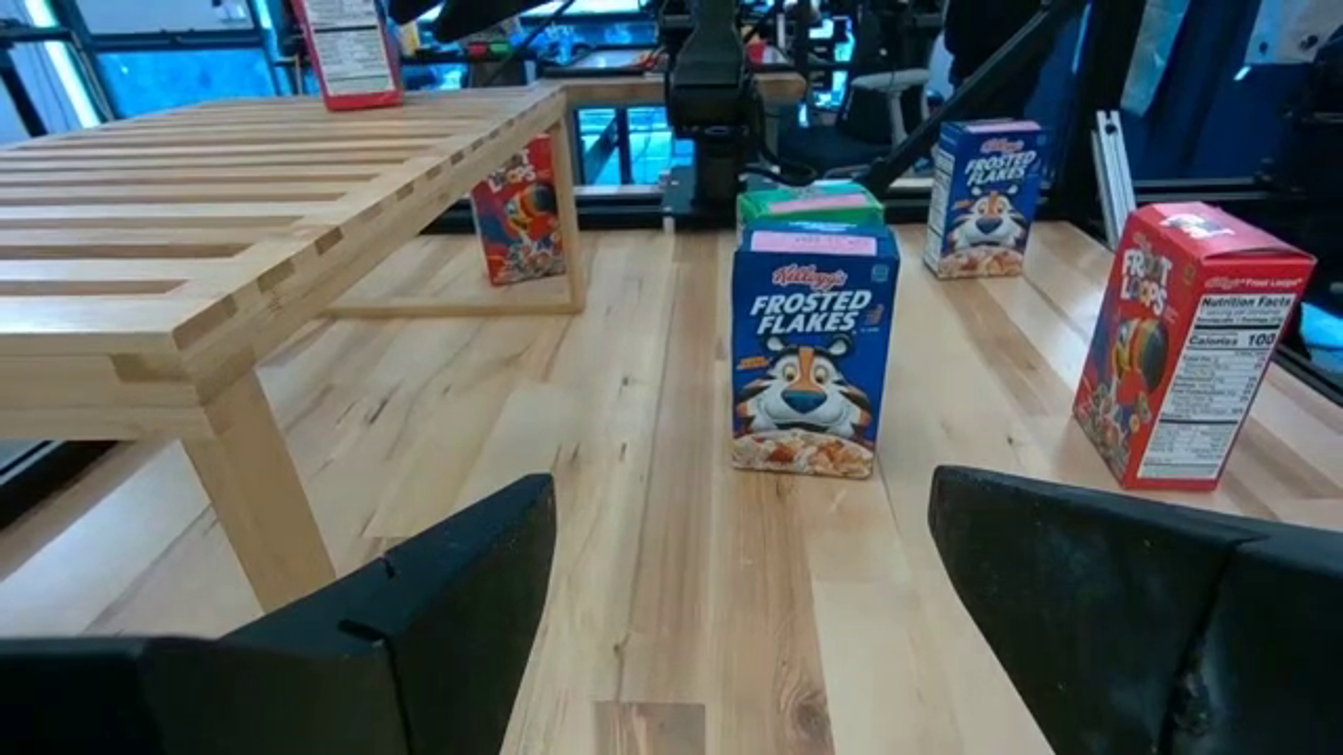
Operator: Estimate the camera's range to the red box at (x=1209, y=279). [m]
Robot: 0.290 m.
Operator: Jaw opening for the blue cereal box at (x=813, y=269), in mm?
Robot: 74 mm.
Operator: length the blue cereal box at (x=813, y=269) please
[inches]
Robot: 5.2 in.
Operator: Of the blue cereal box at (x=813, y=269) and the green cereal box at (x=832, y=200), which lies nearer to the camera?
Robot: The blue cereal box.
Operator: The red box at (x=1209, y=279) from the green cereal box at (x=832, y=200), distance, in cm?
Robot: 17.5 cm.
